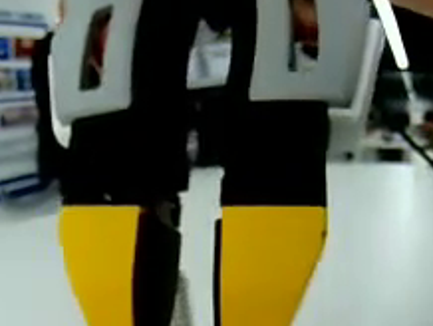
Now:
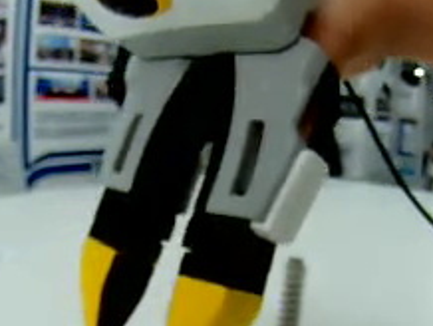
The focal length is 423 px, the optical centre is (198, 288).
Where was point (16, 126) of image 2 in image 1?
out of view
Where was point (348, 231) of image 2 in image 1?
hidden
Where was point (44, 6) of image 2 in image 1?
out of view
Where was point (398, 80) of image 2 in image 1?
hidden
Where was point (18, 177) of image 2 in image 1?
out of view
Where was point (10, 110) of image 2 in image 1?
out of view
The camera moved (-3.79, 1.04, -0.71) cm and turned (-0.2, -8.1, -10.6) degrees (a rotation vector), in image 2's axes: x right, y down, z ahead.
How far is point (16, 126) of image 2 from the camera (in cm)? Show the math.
Match in image 1: out of view, so can't triangulate
Estimated depth ≈ 200.6 cm
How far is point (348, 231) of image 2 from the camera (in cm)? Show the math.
Match in image 1: hidden, so can't triangulate
Estimated depth ≈ 64.1 cm
